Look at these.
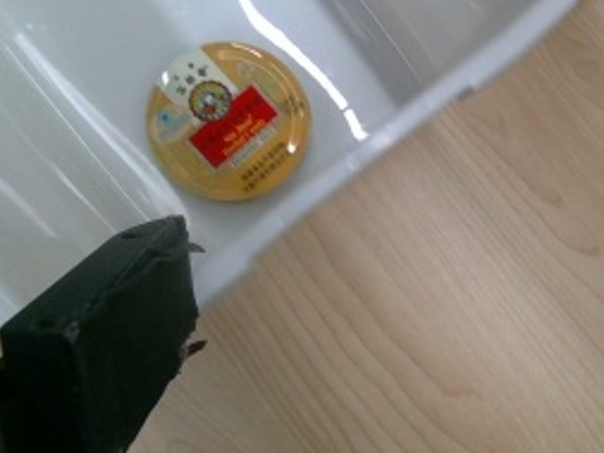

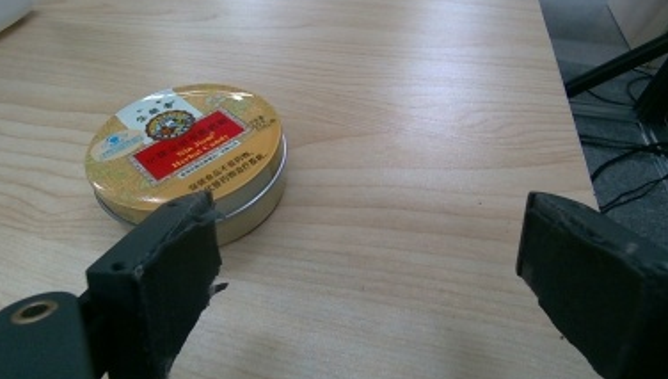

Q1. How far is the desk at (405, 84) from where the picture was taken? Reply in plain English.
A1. 205 millimeters, roughly.

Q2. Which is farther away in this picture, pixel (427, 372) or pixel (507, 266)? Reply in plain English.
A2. I think pixel (507, 266).

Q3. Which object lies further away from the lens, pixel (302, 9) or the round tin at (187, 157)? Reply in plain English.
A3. I'd go with pixel (302, 9).

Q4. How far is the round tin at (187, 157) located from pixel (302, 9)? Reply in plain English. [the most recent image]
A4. That's roughly 174 millimeters.

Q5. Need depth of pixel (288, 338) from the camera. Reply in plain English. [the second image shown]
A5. 116 millimeters or so.

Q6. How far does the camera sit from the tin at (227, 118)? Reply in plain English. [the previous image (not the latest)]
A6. Depth: 224 millimeters.

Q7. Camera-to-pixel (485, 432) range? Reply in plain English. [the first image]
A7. Roughly 250 millimeters from the viewpoint.

